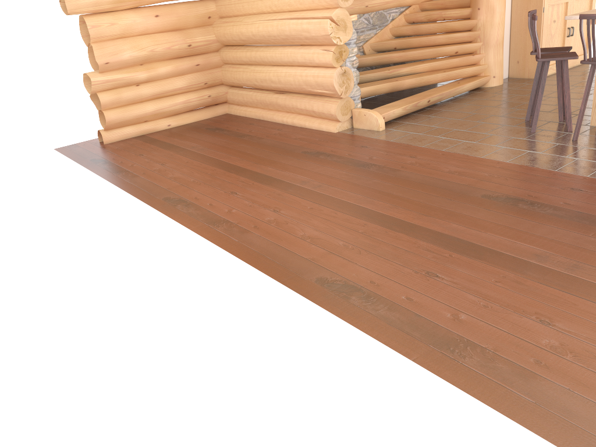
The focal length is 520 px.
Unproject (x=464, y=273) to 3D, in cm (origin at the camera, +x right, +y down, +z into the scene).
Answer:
(113, 34, 349)

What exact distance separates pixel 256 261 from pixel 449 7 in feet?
23.6

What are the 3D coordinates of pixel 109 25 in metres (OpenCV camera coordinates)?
(-2.94, -3.09, 8.04)

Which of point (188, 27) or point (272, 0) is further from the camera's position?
point (188, 27)

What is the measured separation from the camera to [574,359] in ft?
8.56

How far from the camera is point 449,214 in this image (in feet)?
14.3

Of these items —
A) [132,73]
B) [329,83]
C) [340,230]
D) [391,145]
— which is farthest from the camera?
[132,73]

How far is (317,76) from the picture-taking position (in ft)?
23.8

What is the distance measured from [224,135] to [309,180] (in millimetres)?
2853

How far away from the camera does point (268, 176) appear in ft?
19.4

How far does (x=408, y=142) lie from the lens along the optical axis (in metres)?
6.45

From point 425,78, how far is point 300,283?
18.6 feet

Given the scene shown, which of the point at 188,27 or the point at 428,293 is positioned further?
the point at 188,27

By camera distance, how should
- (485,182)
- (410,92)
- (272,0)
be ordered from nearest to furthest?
(485,182) → (272,0) → (410,92)

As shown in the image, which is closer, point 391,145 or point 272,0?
point 391,145

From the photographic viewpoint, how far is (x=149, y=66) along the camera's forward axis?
8583mm

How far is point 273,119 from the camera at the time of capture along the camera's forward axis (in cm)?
845

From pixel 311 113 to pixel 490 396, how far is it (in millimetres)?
5849

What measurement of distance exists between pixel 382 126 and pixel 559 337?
188 inches

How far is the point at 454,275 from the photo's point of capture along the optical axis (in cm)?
348

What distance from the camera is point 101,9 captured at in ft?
26.1

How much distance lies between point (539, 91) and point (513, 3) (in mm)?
3821

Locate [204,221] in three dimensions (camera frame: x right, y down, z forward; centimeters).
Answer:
(-89, -2, 490)
